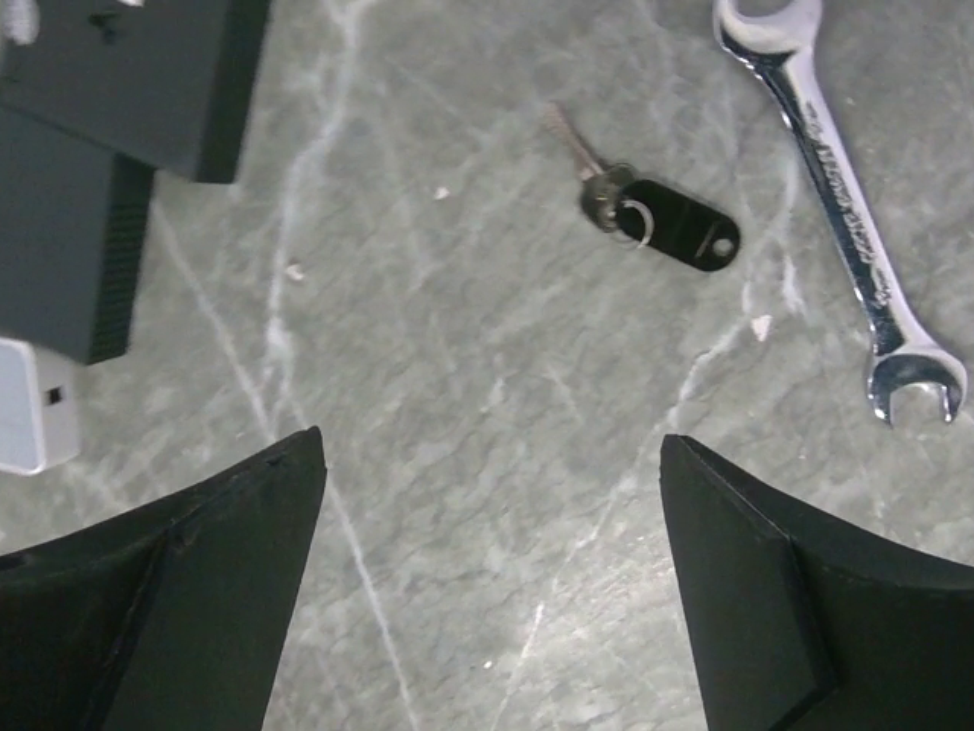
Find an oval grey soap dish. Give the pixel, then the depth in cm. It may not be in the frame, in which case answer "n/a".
n/a
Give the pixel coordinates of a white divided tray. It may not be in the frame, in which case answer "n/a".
n/a
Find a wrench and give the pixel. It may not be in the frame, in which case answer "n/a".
(843, 198)
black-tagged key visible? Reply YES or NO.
YES
